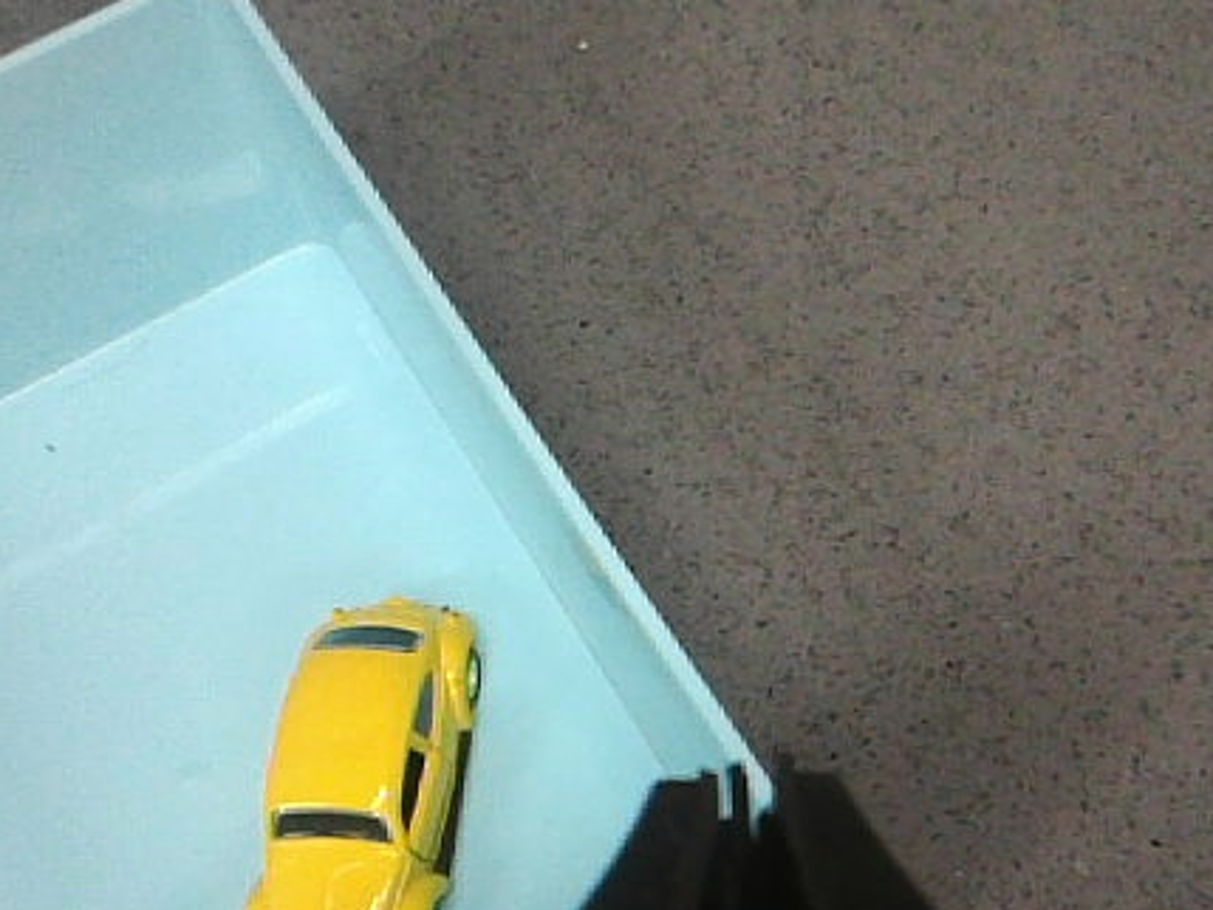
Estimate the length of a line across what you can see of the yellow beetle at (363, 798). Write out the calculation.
True size ≈ 5.0 cm
Edge pixels: (266, 782), (456, 814)
Size in pixels = √((456 - 266)² + (814 - 782)²) = 193 px
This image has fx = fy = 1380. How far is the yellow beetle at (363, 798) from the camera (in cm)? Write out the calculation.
Distance = focal length · true size / size in pixels = 1380 · 5.0 / 193 = 35.8 cm
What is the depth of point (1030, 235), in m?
0.448
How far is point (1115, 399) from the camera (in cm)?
42.0
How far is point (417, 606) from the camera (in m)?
0.381
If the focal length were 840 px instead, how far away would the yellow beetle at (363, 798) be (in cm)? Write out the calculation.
Distance = focal length · true size / size in pixels = 840 · 5.0 / 193 = 21.8 cm
